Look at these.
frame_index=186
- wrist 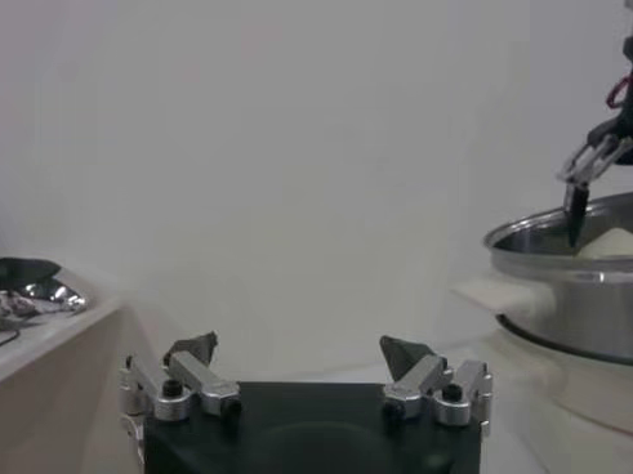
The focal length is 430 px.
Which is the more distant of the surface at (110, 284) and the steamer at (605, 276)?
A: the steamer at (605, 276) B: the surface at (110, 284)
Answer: B
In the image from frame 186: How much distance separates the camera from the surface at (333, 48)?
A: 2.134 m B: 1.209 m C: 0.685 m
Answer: C
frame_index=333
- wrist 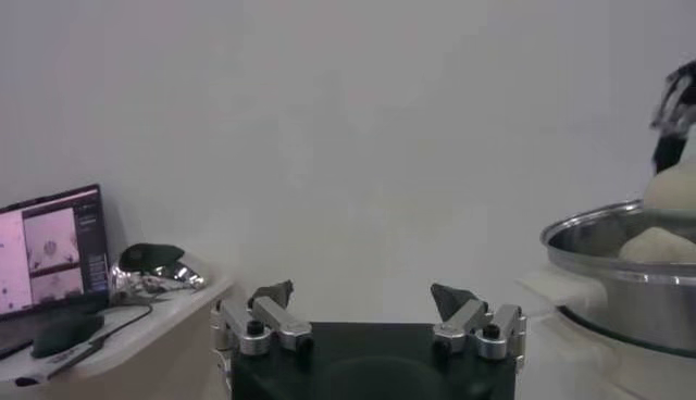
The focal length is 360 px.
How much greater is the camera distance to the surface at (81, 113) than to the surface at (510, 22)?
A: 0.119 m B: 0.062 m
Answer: A
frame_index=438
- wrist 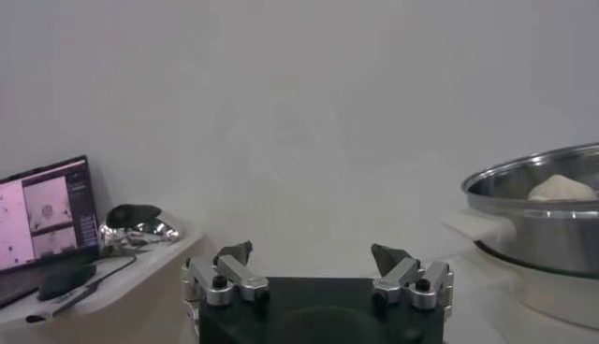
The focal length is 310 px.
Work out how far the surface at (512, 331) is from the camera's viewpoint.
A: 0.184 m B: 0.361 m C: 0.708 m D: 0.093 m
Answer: B
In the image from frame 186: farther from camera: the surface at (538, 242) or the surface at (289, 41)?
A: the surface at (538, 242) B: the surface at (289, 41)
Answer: B
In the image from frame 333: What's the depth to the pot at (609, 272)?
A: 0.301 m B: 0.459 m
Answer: A
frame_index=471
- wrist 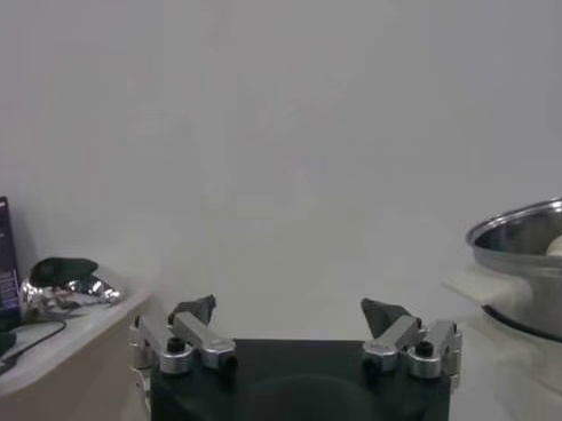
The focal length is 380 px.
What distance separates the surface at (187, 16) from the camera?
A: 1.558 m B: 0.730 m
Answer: B
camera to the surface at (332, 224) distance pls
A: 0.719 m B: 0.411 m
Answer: A
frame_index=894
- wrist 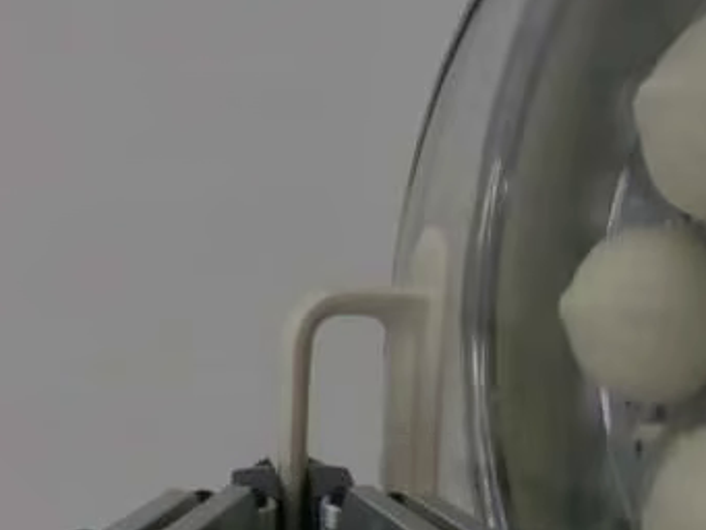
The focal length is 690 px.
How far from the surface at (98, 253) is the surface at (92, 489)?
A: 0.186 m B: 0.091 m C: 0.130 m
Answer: A
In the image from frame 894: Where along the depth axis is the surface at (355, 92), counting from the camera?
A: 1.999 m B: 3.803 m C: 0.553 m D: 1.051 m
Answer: C
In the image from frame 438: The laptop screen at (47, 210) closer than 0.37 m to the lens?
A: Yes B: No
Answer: B
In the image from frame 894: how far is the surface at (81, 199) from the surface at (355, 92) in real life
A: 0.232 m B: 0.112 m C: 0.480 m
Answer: A
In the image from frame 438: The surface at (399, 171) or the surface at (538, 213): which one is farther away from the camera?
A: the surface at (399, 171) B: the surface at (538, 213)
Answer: A
